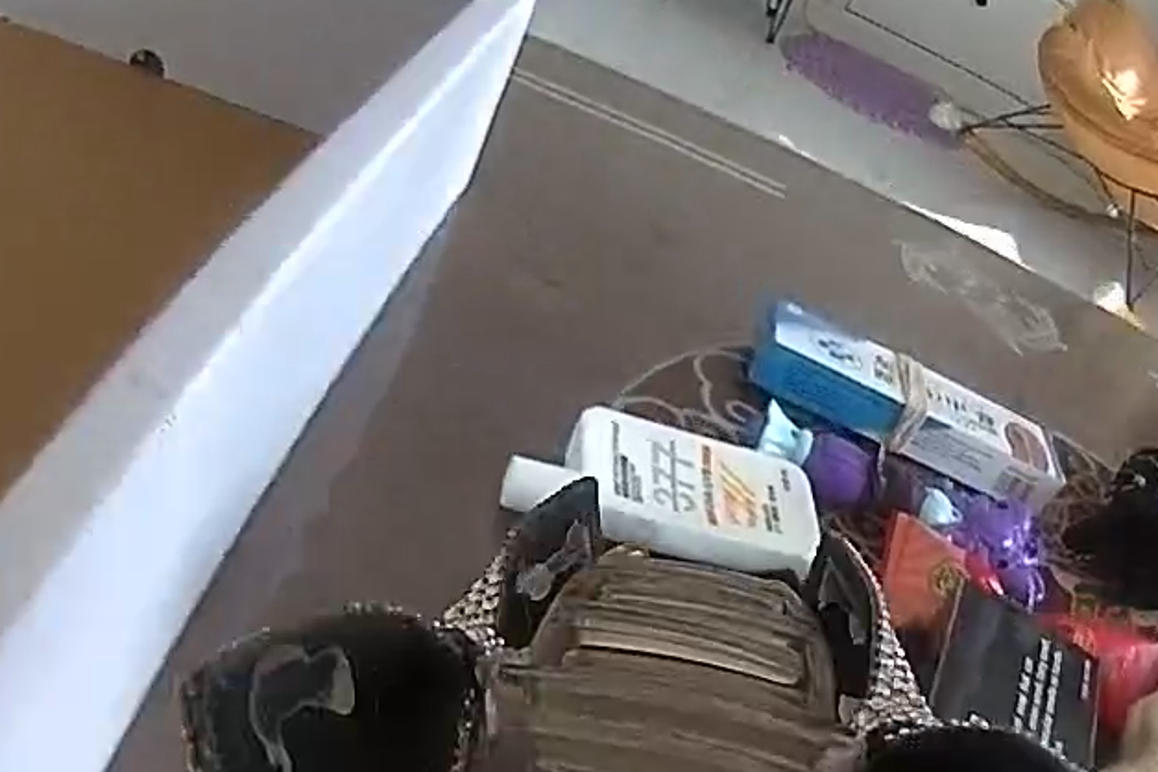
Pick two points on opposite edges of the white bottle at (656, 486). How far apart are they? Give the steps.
Real span ≈ 9.1 cm
Endpoints: (565, 461), (819, 533)
Span in the image = sqrt((819 - 565)^2 + (533 - 461)^2) = 264 px
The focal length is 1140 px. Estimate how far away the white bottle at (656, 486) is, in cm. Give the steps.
Distance from the camera = focal length * real span / span in the image = 1140 * 9.1 / 264 = 39.3 cm
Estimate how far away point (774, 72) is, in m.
2.425
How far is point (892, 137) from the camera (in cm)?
240.5
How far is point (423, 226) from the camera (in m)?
0.429
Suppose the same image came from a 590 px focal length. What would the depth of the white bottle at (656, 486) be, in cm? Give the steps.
Distance from the camera = focal length * real span / span in the image = 590 * 9.1 / 264 = 20.3 cm
